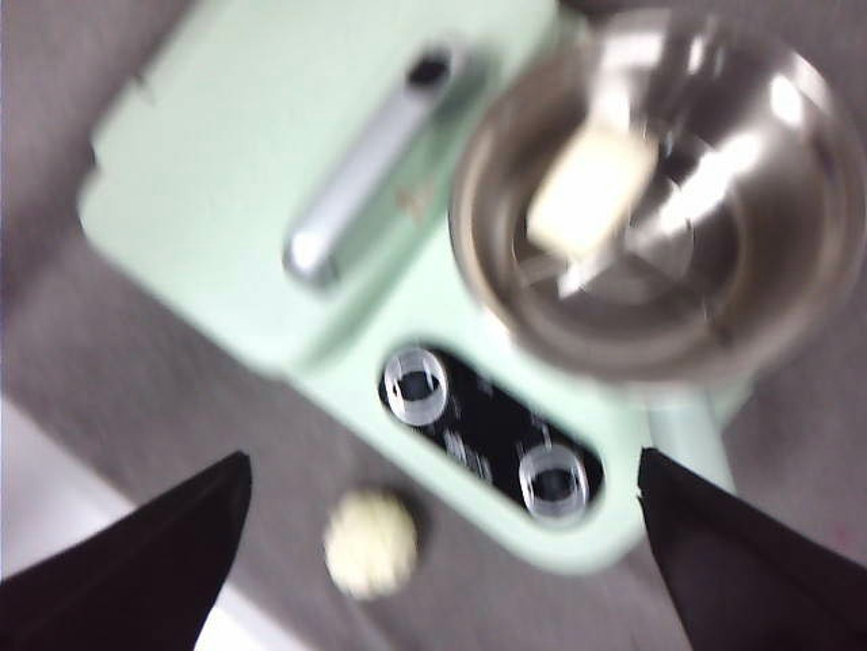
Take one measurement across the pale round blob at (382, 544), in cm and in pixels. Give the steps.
Real size ≈ 5.6 cm
Endpoints: (324, 544), (417, 544)
Apparent size = 417 - 324 = 93 px
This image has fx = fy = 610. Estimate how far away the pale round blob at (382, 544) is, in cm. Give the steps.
Depth = focal length * real size / apparent size = 610 * 5.6 / 93 = 36.7 cm
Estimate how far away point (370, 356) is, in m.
0.333
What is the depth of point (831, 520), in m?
0.346
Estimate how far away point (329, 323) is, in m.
0.308
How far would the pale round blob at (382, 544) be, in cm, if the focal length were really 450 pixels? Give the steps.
Depth = focal length * real size / apparent size = 450 * 5.6 / 93 = 27.1 cm
